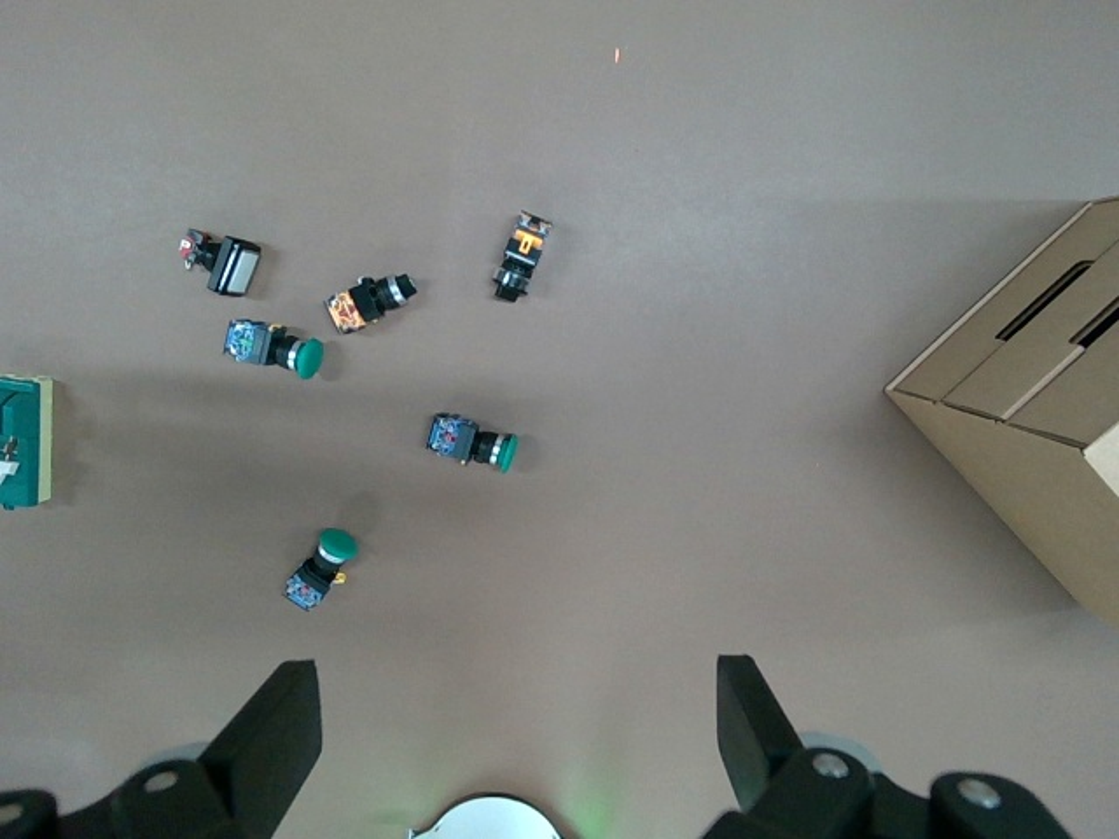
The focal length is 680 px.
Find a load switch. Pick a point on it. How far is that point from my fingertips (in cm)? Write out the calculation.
Where the fingertips would meet: at (519, 668), depth ≈ 16.4 cm
Load switch: at (23, 444), depth ≈ 60.9 cm
Forward = object depth − fingertip depth = 60.9 − 16.4 = 44.5 cm
Right of the fingertips ≈ -48.0 cm
Down from the fingertips ≈ -3.9 cm
Total distance = √(forward² + right² + down²) = √(44.5² + (-48.0)² + (-3.9)²) = 65.6 cm
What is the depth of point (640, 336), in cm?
62.3
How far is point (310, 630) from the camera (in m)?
0.681
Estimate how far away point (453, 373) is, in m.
0.630
